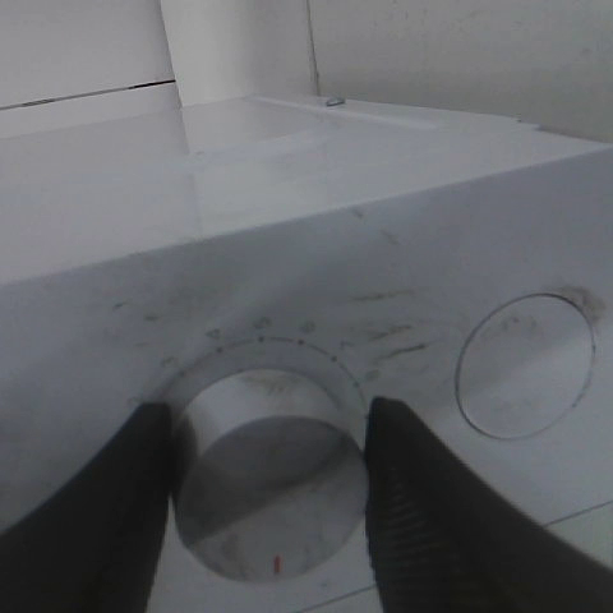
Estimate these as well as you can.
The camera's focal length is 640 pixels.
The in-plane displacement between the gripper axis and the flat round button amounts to 0.059 meters right and 0.003 meters up.
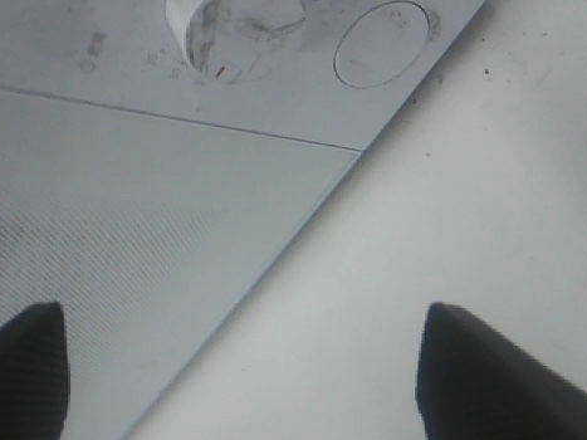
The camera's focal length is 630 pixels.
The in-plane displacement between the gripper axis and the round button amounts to 0.051 meters right and 0.042 meters up.
